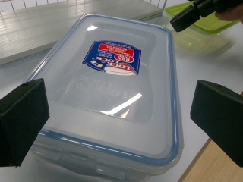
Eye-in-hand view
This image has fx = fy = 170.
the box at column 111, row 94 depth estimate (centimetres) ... 13.7
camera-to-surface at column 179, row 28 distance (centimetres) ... 28.9
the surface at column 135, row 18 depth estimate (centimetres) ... 37.2
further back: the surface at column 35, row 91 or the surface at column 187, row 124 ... surface at column 187, row 124
